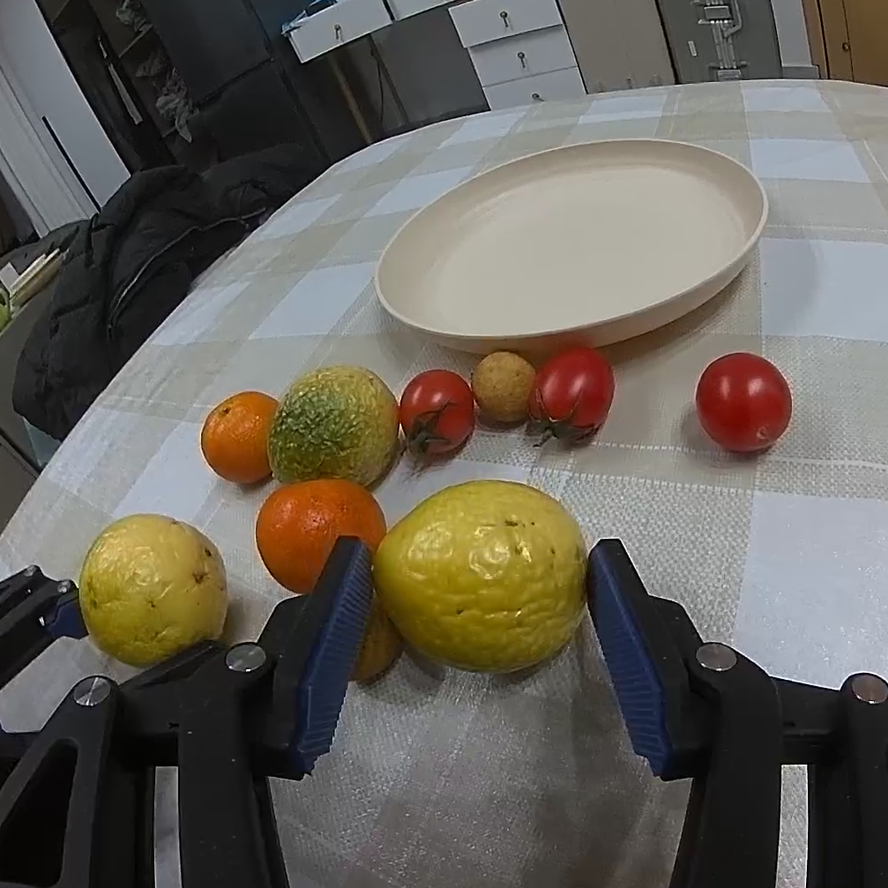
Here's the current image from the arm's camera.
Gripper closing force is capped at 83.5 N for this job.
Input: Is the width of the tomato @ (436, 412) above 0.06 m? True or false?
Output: False
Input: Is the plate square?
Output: No, it's round.
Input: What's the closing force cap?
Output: The closing force is capped at 83.5 N.
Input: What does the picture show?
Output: A gripper with blue-padded jaws is at a yellow fruit on a table, with other fruits, tomatoes and an empty plate nearby.
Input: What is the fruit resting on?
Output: It is on a table covered with a checked cloth.
